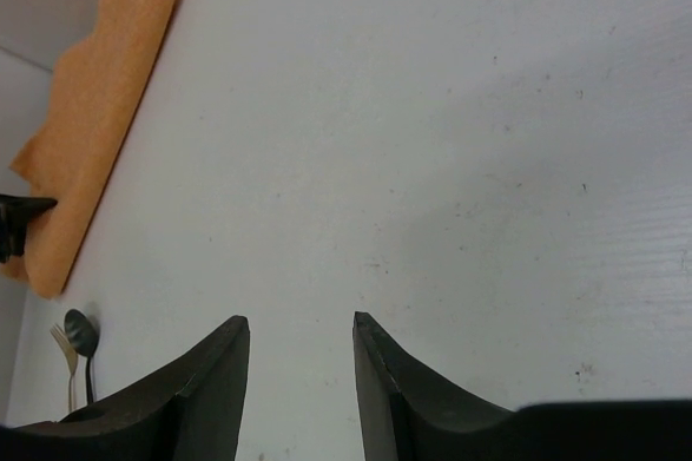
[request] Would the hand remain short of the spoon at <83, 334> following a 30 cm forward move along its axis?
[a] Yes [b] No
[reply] [b]
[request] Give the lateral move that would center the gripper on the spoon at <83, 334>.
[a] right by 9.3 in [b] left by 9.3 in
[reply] [b]
